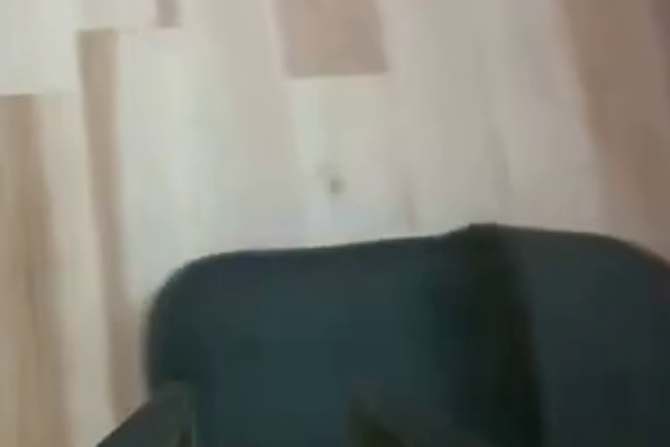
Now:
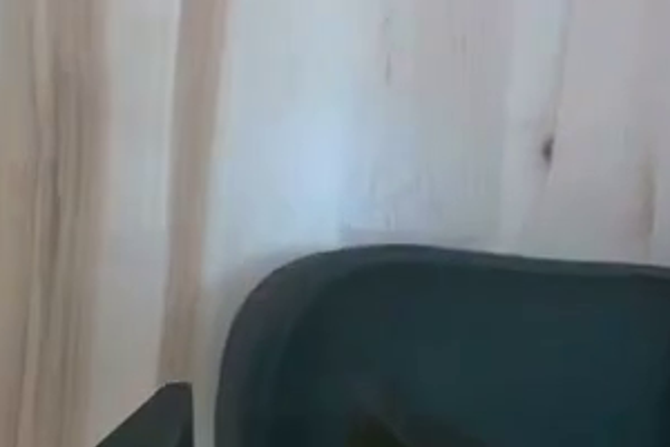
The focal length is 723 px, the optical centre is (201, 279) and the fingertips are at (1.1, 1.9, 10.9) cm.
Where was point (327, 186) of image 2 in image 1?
[194, 232]
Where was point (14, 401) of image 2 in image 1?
[21, 398]
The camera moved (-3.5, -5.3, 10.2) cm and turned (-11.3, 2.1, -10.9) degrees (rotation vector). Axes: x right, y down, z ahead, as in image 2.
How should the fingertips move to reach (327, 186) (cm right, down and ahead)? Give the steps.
Same point in image 1: (194, 232)
Lens distortion: small
With the camera's turn undone = (194, 232) rotated by (11.3, -2.1, 10.9) degrees = (190, 83)
Parallax in x = 190 - 327 = -137 px
Pixels from centre = 190 - 201 = -11 px
Depth = (focal length * move right - pixels from centre * move ahead) / parallax = (723 * (-3.5) - (-11) * 10.2) / (-137) = (-2530.5 - (-112.2)) / (-137) = -2418.3 / (-137) = 17.7 cm
Right of the camera = (x - centre x) * depth / focal length = (327 - 201) * 17.7 / 723 = 3.1 cm
Down from the camera = (y - centre y) * depth / focal length = (186 - 279) * 17.7 / 723 = -2.3 cm
From the fingertips = (right, down, depth) - fingertips = (3.1, -2.3, 17.7) - (1.1, 1.9, 10.9) = (2.0, -4.2, 6.8) cm
Would the fingertips close on that exact spot? no
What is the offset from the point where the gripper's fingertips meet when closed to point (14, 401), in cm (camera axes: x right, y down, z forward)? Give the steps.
Same point in image 1: (21, 398)
Lens distortion: small
With the camera's turn undone = (21, 398) rotated by (11.3, -2.1, 10.9) degrees = (-12, 217)
Parallax in y = 217 - 401 = -184 px
Pixels from centre = 217 - 279 = -62 px
Depth = (focal length * move down - pixels from centre * move ahead) / parallax = (723 * (-5.3) - (-62) * 10.2) / (-184) = (-3831.9 - (-632.4)) / (-184) = -3199.5 / (-184) = 17.4 cm
Right of the camera = (x - centre x) * depth / focal length = (14 - 201) * 17.4 / 723 = -4.5 cm
Down from the camera = (y - centre y) * depth / focal length = (401 - 279) * 17.4 / 723 = 2.9 cm
From the fingertips = (right, down, depth) - fingertips = (-4.5, 2.9, 17.4) - (1.1, 1.9, 10.9) = (-5.6, 1.0, 6.5) cm
Would the fingertips close on that exact spot? no
